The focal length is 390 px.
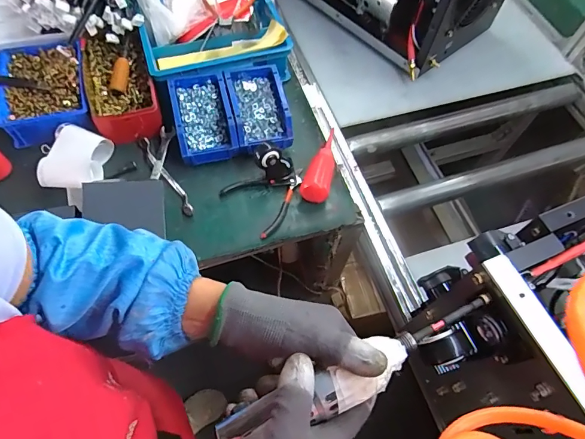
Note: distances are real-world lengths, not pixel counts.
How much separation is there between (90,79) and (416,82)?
70.3cm

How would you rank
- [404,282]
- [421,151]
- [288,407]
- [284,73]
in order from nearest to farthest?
1. [288,407]
2. [404,282]
3. [284,73]
4. [421,151]

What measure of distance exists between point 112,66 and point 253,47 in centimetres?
29.5

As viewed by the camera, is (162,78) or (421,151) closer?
(162,78)

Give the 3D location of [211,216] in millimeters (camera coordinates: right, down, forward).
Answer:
(-142, -6, 691)

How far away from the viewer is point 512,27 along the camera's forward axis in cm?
101.4

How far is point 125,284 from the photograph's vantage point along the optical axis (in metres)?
0.329

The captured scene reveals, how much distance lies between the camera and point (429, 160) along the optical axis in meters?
1.148

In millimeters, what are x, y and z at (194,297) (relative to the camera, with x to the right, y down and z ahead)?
(-86, 69, 348)

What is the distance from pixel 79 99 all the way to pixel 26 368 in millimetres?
669

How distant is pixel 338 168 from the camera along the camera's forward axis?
76.7 centimetres

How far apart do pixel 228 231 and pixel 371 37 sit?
610 mm

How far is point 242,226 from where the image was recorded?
2.237 feet

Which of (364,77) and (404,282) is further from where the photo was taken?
(364,77)

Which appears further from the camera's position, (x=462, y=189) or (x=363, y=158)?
(x=363, y=158)

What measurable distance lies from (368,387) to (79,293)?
0.252 metres

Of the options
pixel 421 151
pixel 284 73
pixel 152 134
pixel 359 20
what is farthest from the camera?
pixel 421 151

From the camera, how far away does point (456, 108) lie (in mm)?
901

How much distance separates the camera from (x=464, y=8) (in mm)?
803

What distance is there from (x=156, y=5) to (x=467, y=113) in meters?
0.716

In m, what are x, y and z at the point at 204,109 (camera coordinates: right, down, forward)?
(-0.170, -0.212, 0.759)

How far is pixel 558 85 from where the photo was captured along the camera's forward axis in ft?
3.138

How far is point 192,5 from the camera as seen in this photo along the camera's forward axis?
0.815m
